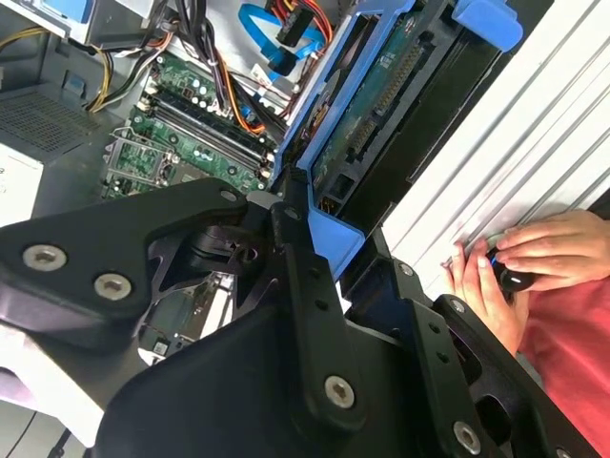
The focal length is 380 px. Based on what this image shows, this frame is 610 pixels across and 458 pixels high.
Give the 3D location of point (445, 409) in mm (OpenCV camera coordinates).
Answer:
(26, 34, 70)

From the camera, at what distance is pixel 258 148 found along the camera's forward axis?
0.425 metres

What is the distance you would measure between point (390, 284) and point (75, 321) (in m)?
0.084

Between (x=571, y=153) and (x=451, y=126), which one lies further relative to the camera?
(x=571, y=153)

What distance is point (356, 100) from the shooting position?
137 mm

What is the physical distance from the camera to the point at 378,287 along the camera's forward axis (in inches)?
4.76

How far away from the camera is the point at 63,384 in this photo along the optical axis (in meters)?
0.060

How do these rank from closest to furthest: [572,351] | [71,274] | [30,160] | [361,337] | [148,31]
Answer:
1. [71,274]
2. [361,337]
3. [30,160]
4. [148,31]
5. [572,351]

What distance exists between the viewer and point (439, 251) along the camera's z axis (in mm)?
517

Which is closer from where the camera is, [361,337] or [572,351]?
[361,337]

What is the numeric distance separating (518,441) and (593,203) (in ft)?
1.709

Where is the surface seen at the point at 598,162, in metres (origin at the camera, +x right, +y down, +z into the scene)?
(0.355, -0.078, 0.450)

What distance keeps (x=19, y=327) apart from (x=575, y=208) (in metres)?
0.578

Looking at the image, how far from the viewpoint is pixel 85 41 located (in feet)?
0.844

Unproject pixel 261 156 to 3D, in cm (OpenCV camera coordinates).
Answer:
(-4.7, -7.9, 42.6)

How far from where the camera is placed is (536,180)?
46.4 cm

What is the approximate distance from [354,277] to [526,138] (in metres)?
0.411

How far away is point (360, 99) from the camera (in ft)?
0.437

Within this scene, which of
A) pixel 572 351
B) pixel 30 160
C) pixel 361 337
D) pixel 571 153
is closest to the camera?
pixel 361 337

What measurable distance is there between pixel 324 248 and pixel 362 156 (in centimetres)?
3.3

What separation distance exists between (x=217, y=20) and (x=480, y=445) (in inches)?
16.81

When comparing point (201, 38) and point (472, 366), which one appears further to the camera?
point (201, 38)

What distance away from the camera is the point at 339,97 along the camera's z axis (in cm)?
14.7
